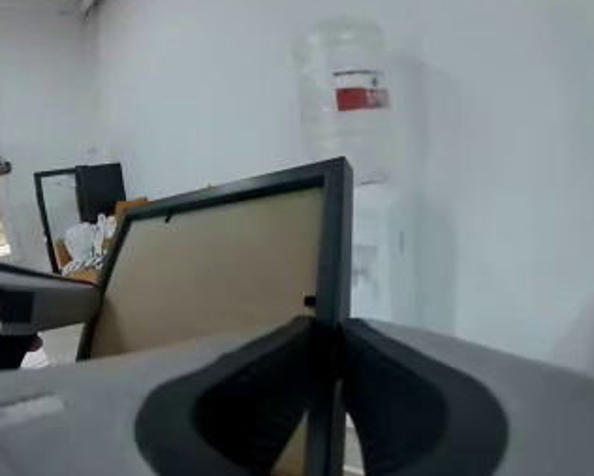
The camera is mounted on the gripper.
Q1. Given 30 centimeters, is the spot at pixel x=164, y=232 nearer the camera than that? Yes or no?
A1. Yes

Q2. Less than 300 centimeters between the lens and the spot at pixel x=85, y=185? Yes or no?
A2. Yes

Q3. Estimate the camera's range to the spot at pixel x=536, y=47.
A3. The estimated depth of the spot at pixel x=536, y=47 from the camera is 50.9 centimeters.

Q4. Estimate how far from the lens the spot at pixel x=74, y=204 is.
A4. As far as I can tell, the spot at pixel x=74, y=204 is 204.1 centimeters from the camera.

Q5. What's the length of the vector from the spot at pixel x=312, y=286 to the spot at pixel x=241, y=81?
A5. The estimated distance from the spot at pixel x=241, y=81 to the spot at pixel x=312, y=286 is 131.4 centimeters.

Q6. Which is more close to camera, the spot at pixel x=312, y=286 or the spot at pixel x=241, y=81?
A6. Of the spot at pixel x=241, y=81 and the spot at pixel x=312, y=286, the one nearer the lens is the spot at pixel x=312, y=286.

